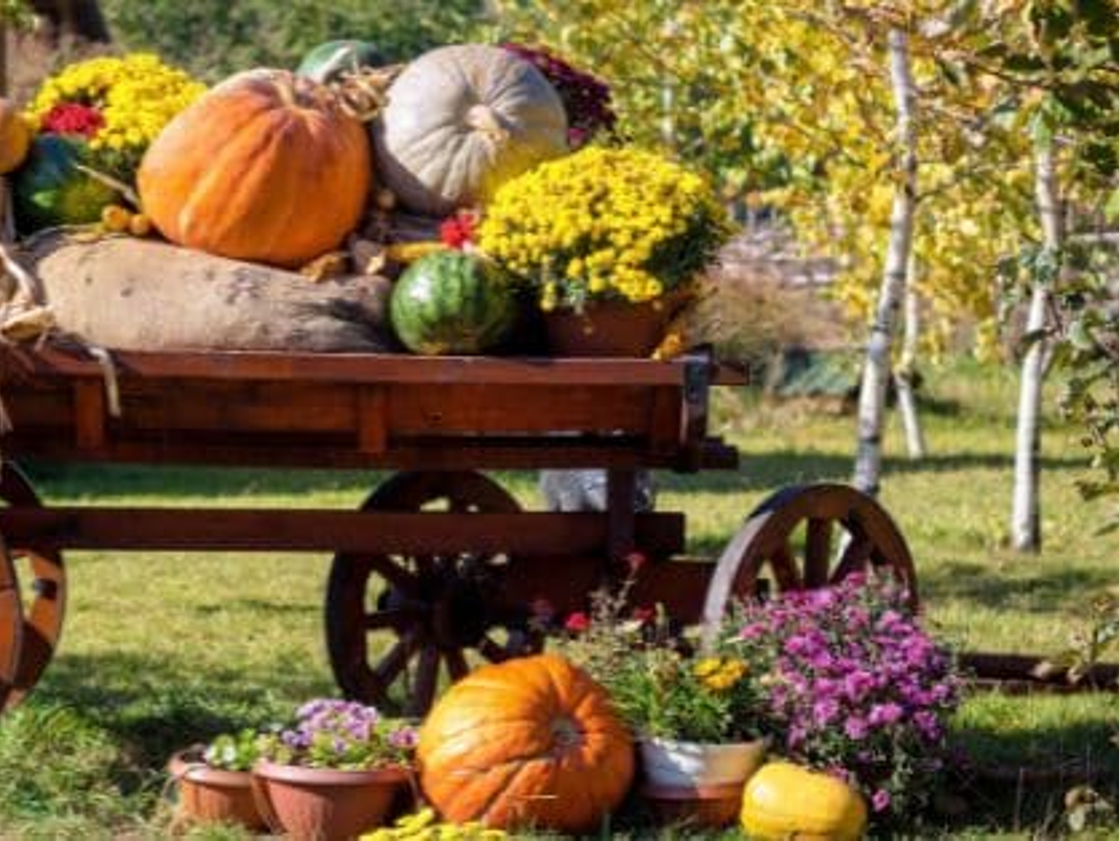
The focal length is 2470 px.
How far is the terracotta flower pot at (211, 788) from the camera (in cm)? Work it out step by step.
Edge pixels: (171, 757), (266, 827)
Real size ≈ 28.1 cm
Size in the image = √((266 - 171)² + (827 - 757)²) = 118 px
Depth = focal length · real size / size in the image = 2470 · 28.1 / 118 = 588.2 cm
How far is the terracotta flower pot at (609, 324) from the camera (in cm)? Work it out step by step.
Edge pixels: (543, 319), (693, 297)
Real size ≈ 38.8 cm
Size in the image = √((693 - 543)² + (319 - 297)²) = 152 px
Depth = focal length · real size / size in the image = 2470 · 38.8 / 152 = 630.5 cm
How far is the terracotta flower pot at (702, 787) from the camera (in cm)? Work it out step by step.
Edge pixels: (637, 752), (767, 752)
Real size ≈ 30.9 cm
Size in the image = 767 - 637 = 130 px
Depth = focal length · real size / size in the image = 2470 · 30.9 / 130 = 587.1 cm
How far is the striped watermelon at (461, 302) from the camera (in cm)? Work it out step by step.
Edge pixels: (388, 302), (517, 302)
Real size ≈ 32.1 cm
Size in the image = 517 - 388 = 129 px
Depth = focal length · real size / size in the image = 2470 · 32.1 / 129 = 614.6 cm
